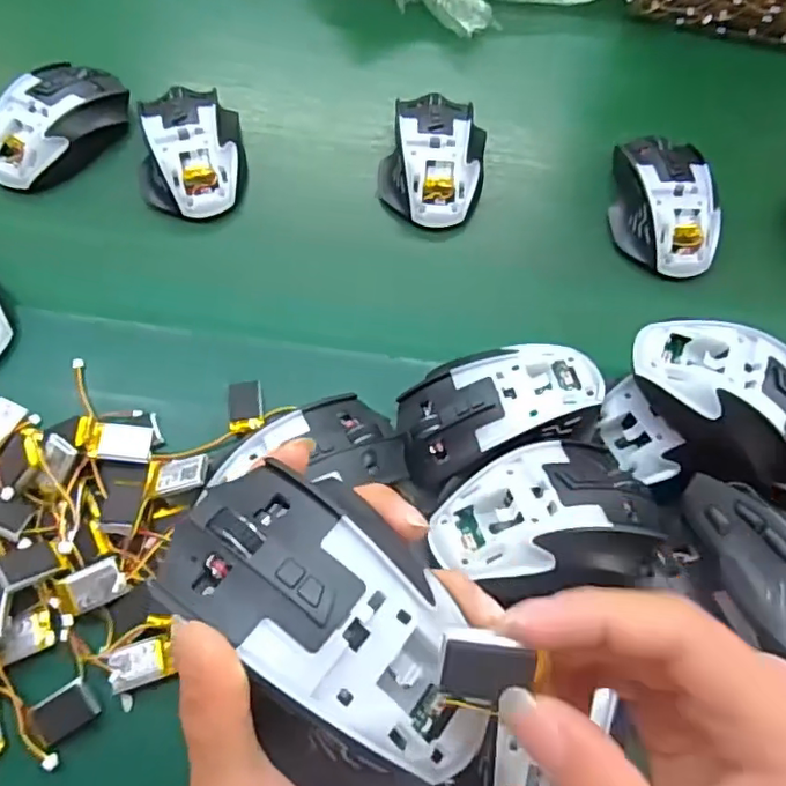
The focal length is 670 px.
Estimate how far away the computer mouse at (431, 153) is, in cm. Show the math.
Edges: (431, 92), (431, 230)
Real span ≈ 10.1 cm
Apparent span = 230 − 92 = 138 px
Depth = focal length × real span / apparent span = 670 × 10.1 / 138 = 49.0 cm
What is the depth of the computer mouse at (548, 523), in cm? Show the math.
Edges: (427, 544), (659, 510)
Real span ≈ 11.5 cm
Apparent span = √((659 − 427)² + (544 − 510)²) = 234 px
Depth = focal length × real span / apparent span = 670 × 11.5 / 234 = 32.9 cm
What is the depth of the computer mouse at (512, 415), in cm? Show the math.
Edges: (403, 449), (600, 371)
Real span ≈ 11.9 cm
Apparent span = √((600 − 403)² + (449 − 371)²) = 212 px
Depth = focal length × real span / apparent span = 670 × 11.9 / 212 = 37.6 cm
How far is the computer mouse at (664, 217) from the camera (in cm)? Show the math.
Edges: (664, 138), (664, 278)
Real span ≈ 10.0 cm
Apparent span = 278 − 138 = 140 px
Depth = focal length × real span / apparent span = 670 × 10.0 / 140 = 47.9 cm
